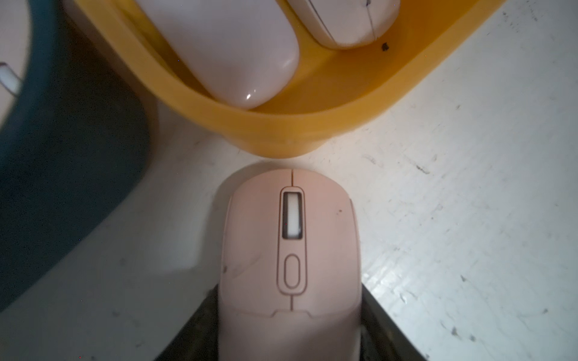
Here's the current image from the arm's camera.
Question: distance from camera to the table at pixel x=469, y=187 in m? Round it. Use a full sentence.
Answer: Relative to the camera, the table at pixel x=469, y=187 sits at a depth of 0.12 m.

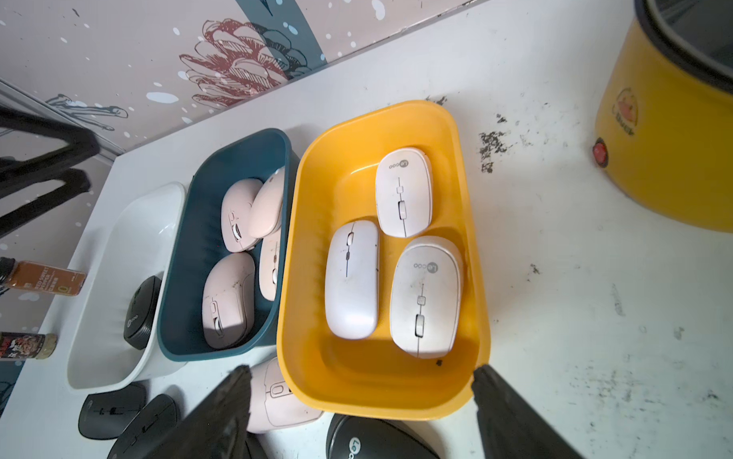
Question: distance from camera to the spot at pixel x=196, y=371 in m? Round it. Use a full sentence.
Answer: Relative to the camera, the spot at pixel x=196, y=371 sits at a depth of 0.33 m.

